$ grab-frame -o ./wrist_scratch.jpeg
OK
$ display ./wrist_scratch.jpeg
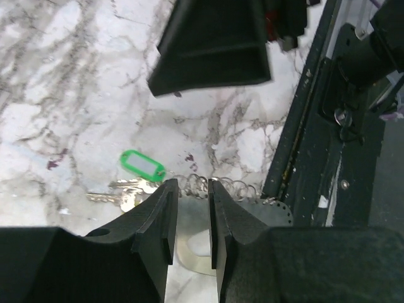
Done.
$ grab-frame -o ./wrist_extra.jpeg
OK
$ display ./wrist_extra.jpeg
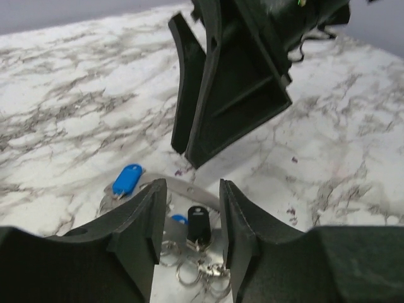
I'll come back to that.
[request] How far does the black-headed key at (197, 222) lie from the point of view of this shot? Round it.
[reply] The depth is 25 centimeters.
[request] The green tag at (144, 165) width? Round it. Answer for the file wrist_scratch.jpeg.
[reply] About 2 centimeters, judging by the image.
